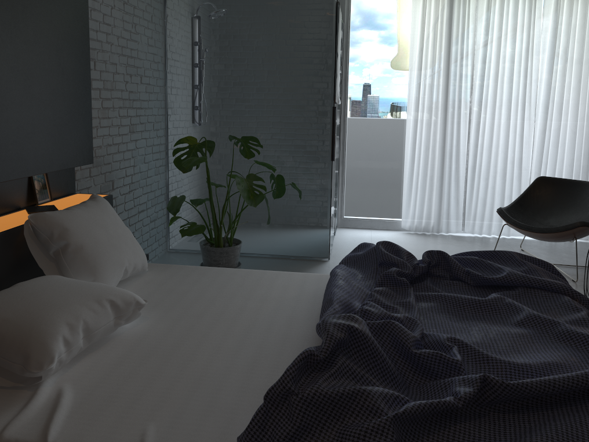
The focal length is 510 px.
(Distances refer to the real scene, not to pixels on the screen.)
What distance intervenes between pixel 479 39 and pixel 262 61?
2.23 meters

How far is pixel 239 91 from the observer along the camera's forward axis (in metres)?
4.10

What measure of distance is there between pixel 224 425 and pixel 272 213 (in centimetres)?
295

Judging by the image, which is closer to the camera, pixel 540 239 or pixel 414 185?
pixel 540 239

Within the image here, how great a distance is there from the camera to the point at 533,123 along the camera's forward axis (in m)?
4.91

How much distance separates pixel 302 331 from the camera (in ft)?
6.40

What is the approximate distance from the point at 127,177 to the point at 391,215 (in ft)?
9.40

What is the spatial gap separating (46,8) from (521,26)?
13.8 ft

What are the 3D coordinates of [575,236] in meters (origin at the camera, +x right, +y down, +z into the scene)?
(2.14, 0.12, 3.91)

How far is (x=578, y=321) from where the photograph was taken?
178cm

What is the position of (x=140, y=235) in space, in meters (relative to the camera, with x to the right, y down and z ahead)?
(-1.17, 0.11, 3.90)

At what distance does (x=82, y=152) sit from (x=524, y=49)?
4138mm

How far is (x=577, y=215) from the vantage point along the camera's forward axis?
430 cm

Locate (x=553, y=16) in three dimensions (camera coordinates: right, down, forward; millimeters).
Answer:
(2446, -1925, 4685)

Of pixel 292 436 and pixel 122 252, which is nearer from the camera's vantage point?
pixel 292 436

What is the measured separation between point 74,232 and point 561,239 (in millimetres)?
3483

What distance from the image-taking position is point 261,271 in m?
2.62

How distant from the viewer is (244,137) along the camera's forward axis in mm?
3660

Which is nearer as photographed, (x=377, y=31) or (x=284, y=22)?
(x=284, y=22)

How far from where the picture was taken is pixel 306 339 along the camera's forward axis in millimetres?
1887

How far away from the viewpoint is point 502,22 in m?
4.71

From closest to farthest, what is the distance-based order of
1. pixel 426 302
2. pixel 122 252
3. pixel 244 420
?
1. pixel 244 420
2. pixel 426 302
3. pixel 122 252

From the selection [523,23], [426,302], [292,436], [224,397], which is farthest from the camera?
[523,23]
